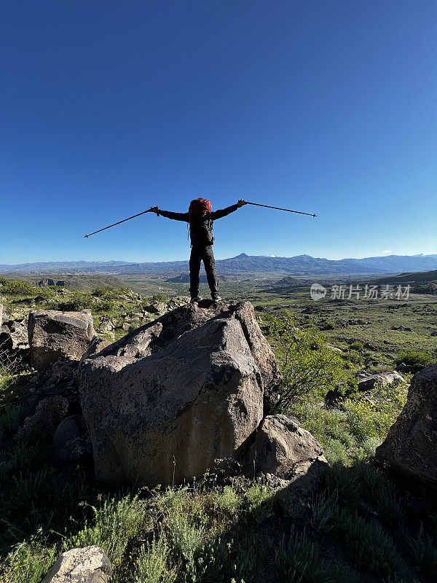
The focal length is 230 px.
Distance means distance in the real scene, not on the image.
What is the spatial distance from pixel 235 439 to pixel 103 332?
51.5ft

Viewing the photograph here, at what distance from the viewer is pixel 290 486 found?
5.17 metres

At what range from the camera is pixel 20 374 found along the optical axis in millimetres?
9641

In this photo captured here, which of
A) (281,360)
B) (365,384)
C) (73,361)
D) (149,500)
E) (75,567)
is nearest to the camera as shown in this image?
(75,567)

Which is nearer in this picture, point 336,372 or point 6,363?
point 336,372

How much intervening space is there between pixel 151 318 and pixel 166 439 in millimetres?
22409

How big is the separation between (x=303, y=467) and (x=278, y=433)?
877mm

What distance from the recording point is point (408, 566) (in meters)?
4.16

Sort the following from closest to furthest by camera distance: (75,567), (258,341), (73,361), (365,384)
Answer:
1. (75,567)
2. (258,341)
3. (73,361)
4. (365,384)

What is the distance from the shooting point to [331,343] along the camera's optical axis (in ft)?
142

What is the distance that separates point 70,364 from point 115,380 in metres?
4.77

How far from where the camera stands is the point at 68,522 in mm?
4207

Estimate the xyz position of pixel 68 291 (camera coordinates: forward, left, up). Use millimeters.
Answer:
(42469, 27874, -68)

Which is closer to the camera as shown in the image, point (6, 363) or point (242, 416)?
point (242, 416)

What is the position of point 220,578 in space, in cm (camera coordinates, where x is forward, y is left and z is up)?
(362, -3, -456)

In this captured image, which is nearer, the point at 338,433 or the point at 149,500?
the point at 149,500

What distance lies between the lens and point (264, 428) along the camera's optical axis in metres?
5.89

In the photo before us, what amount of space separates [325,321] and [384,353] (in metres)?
42.3

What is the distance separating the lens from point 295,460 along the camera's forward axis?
5699 millimetres

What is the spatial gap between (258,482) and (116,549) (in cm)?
292

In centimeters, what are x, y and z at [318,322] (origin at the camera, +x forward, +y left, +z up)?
(7606, -3340, -1032)

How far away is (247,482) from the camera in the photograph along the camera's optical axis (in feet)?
17.0

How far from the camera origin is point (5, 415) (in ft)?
21.8
